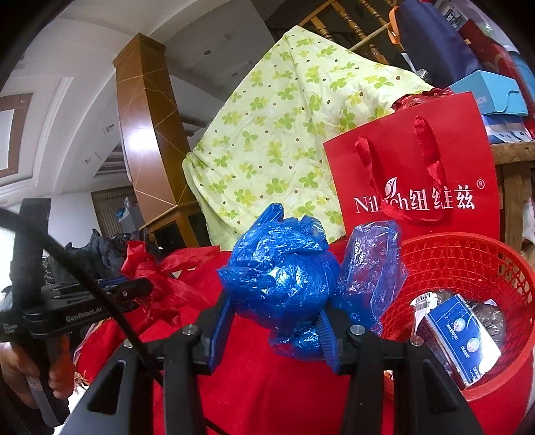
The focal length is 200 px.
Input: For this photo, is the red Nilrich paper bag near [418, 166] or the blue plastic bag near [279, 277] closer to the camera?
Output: The blue plastic bag
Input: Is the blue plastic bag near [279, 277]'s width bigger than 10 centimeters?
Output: Nope
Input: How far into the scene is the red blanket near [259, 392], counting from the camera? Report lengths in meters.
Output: 0.250 meters
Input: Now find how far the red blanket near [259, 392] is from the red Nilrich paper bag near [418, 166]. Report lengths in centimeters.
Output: 43.2 centimeters
